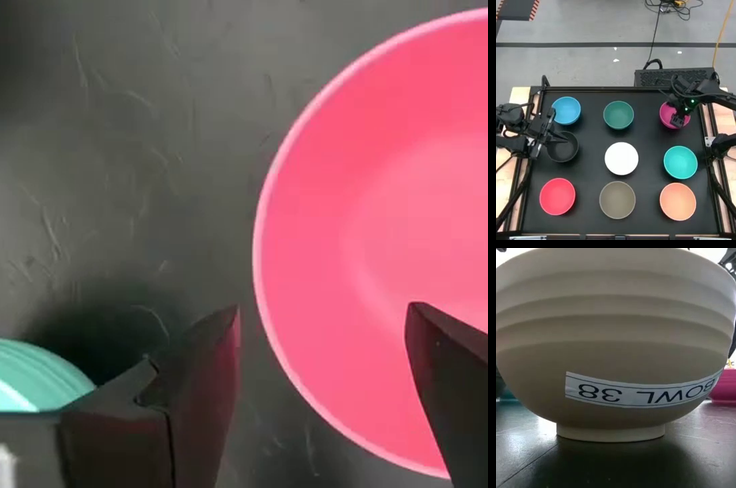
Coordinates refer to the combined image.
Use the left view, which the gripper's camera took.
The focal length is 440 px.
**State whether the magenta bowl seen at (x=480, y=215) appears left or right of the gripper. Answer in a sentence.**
From the hand's current position, the magenta bowl seen at (x=480, y=215) is to the right.

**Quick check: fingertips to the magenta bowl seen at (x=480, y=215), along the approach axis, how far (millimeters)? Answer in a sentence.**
The approach depth from the fingertips to the magenta bowl seen at (x=480, y=215) is about 91 mm.

